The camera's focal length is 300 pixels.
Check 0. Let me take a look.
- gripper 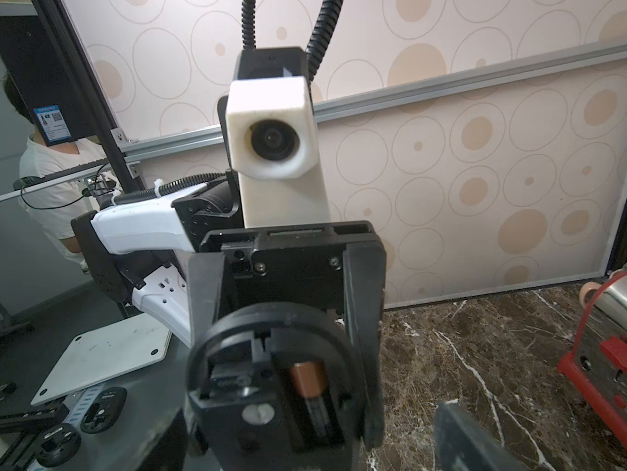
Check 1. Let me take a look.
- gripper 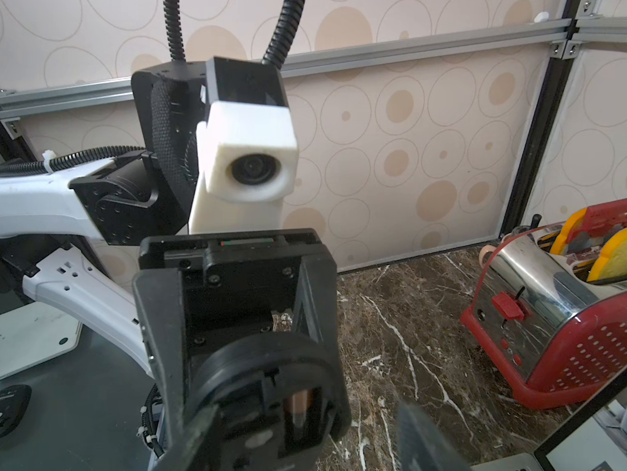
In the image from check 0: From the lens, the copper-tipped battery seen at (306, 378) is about four inches away.
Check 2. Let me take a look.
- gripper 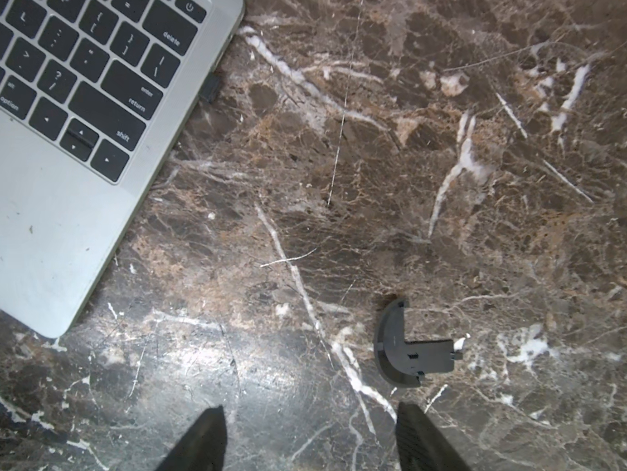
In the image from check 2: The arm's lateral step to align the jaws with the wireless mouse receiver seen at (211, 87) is two inches left.
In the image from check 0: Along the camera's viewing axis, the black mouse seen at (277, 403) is four inches out.
